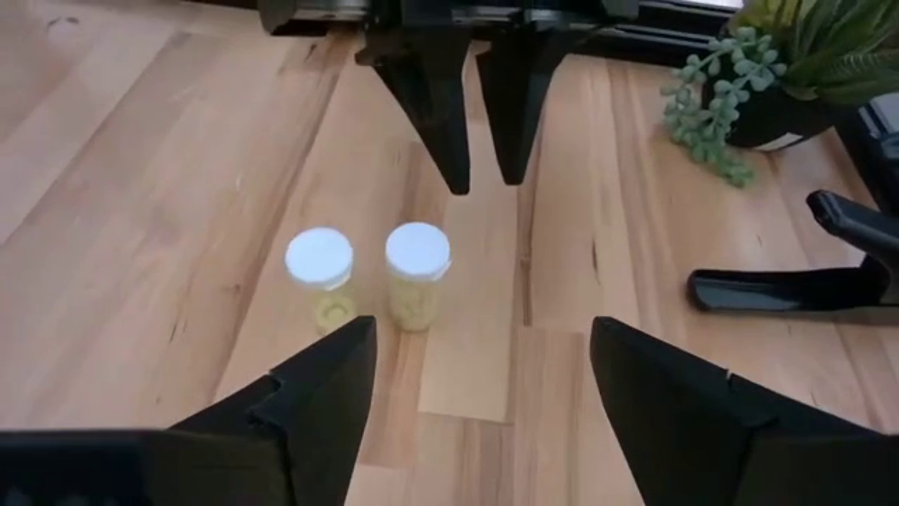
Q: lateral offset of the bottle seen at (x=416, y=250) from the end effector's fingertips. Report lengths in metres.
0.023 m to the left, approximately.
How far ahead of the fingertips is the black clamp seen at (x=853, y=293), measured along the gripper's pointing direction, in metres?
About 0.125 m.
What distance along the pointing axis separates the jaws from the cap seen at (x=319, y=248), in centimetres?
7.6 cm in the pointing direction.
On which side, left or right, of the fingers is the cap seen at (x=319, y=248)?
Looks like left.
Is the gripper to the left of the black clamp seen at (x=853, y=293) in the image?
yes
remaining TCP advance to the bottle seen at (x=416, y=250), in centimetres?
Around 7.9 cm to go.
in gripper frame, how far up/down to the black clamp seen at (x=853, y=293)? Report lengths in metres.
Move the gripper 0.048 m down.
